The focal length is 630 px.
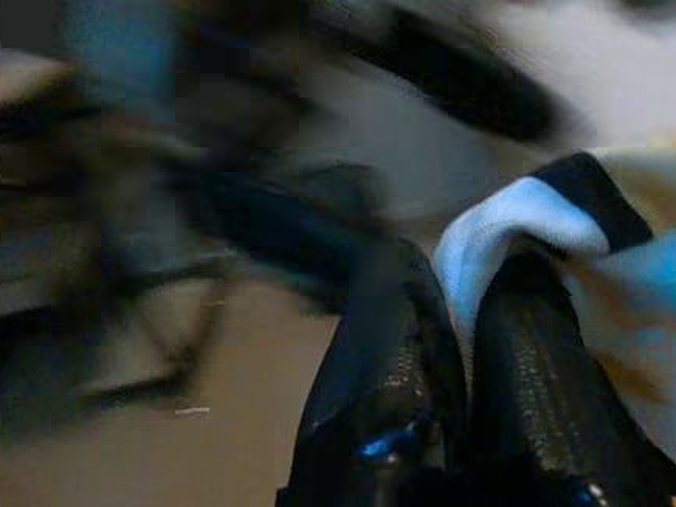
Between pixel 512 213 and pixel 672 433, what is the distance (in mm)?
44

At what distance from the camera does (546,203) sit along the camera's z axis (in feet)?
0.251

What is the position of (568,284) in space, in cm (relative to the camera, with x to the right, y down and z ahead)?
(3.0, 0.4, 8.0)

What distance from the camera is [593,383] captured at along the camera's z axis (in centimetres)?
6.3

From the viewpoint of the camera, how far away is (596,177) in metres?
0.080

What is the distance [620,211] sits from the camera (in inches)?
3.07

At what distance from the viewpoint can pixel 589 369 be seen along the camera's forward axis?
64mm

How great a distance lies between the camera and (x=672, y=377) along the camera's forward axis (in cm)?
8.7

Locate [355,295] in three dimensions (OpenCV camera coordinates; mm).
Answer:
(2, 5, 78)

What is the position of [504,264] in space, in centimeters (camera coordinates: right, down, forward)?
(2.0, 0.1, 7.6)

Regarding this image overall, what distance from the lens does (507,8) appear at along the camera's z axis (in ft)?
2.815

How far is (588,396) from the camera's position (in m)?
0.061

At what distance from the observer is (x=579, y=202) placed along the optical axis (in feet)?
0.254
